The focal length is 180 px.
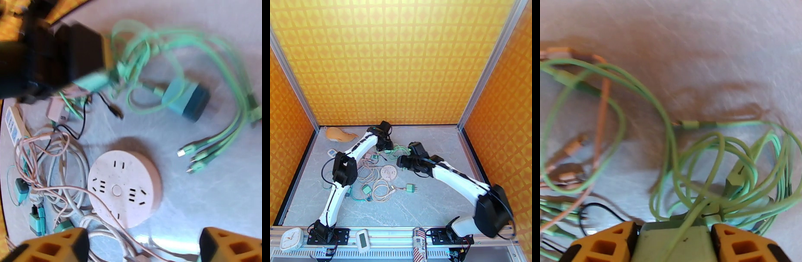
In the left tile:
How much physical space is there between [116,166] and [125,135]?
4.9cm

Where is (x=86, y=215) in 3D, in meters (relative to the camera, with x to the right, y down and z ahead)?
(-0.072, 0.131, 0.258)

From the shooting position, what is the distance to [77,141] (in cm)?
30.1

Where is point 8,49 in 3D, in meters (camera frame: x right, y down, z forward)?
(-0.100, -0.067, 0.106)

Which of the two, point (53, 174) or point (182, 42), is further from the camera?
point (53, 174)

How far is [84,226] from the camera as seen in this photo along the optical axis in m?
0.273

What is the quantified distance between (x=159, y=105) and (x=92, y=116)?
0.378 feet

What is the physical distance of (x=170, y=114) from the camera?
0.226 meters

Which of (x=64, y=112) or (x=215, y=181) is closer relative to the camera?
(x=215, y=181)

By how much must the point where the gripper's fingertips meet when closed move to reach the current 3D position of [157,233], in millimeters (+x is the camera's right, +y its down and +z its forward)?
(26, 82, 125)

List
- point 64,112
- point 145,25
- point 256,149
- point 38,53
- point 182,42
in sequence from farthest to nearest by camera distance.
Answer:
1. point 64,112
2. point 145,25
3. point 182,42
4. point 256,149
5. point 38,53

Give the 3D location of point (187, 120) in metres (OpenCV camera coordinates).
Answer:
(0.068, -0.013, 0.214)

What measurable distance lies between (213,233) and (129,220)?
0.495ft

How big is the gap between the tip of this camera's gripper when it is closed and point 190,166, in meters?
0.134

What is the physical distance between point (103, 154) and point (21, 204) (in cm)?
36.3

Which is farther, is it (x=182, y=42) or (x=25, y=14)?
(x=182, y=42)

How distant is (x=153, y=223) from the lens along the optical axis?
8.55 inches

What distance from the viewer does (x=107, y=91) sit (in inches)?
11.09

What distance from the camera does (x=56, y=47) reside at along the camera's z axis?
122mm

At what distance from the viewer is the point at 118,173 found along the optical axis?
22.2 centimetres

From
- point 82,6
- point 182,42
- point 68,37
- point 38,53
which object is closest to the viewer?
point 38,53

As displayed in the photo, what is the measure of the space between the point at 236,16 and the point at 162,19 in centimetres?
12.0

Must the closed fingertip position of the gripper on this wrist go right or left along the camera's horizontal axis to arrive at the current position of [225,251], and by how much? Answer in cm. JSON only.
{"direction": "right", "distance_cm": 3.1}

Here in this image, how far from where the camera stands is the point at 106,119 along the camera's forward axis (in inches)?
10.83

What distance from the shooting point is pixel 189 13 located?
227 millimetres

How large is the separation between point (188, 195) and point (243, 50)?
0.200 m

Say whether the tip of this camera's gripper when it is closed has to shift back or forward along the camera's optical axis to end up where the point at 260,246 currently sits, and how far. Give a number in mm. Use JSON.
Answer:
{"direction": "back", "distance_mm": 37}
